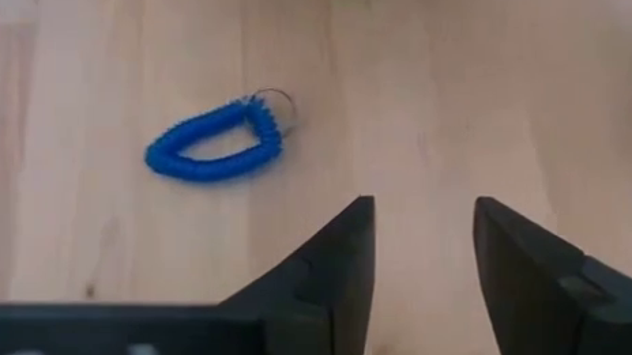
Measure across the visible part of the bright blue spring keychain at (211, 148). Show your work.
True span ≈ 5.5 cm
Endpoints: (155, 171), (277, 122)
Span in pixels = √((277 − 155)² + (171 − 122)²) = 131 px
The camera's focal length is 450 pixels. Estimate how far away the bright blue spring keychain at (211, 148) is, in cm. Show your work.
Depth = focal length × true span / span in pixels = 450 × 5.5 / 131 = 18.9 cm
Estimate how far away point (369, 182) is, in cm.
20.6
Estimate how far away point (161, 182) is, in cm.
19.3
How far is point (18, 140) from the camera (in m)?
0.190
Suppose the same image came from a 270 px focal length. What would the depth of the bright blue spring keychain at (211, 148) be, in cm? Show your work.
Depth = focal length × true span / span in pixels = 270 × 5.5 / 131 = 11.3 cm
